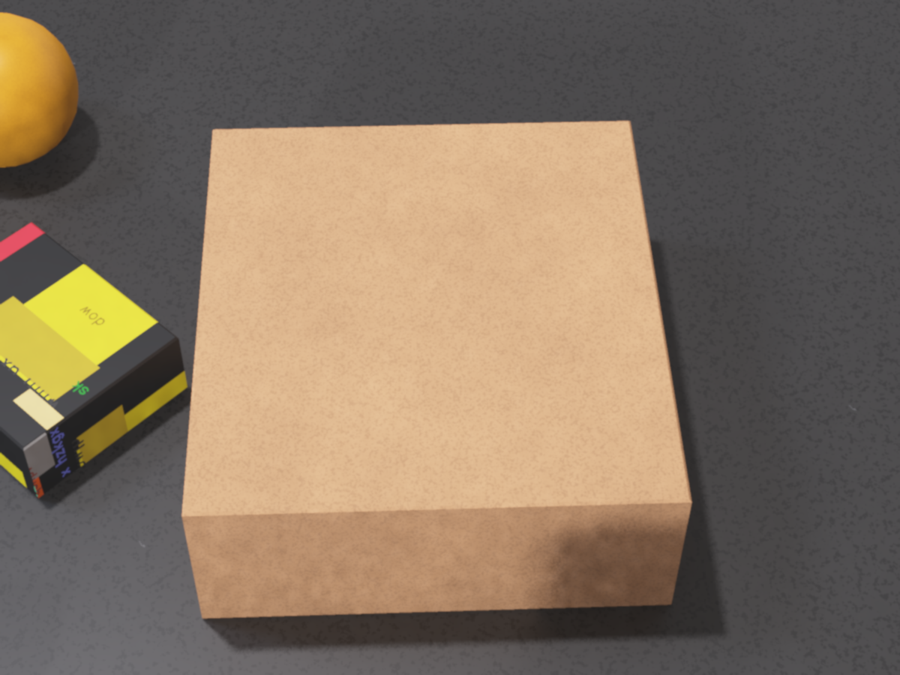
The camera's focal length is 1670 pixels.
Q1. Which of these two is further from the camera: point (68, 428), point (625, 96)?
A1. point (625, 96)

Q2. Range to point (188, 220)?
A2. 66.6 centimetres

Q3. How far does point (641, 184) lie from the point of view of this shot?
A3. 68.1 centimetres

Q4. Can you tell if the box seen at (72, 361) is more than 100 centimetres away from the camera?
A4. no

